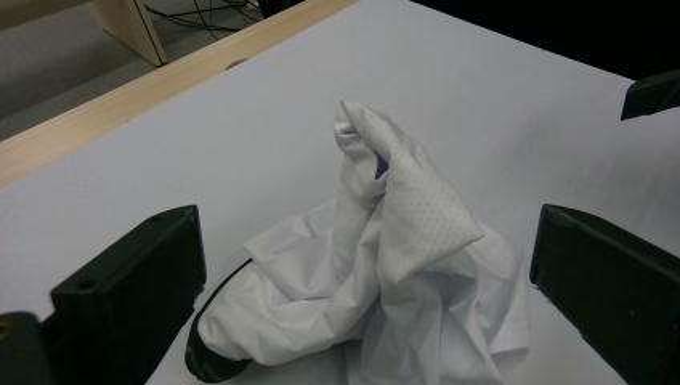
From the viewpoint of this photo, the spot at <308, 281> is 18 cm away.
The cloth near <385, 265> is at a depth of 13 cm.
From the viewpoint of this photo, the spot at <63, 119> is 38 cm away.
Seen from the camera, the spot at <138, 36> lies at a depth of 156 cm.
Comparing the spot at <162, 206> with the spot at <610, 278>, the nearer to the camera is the spot at <610, 278>.
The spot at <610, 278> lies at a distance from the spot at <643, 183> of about 30 cm.
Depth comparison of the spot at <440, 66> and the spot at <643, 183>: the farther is the spot at <440, 66>.
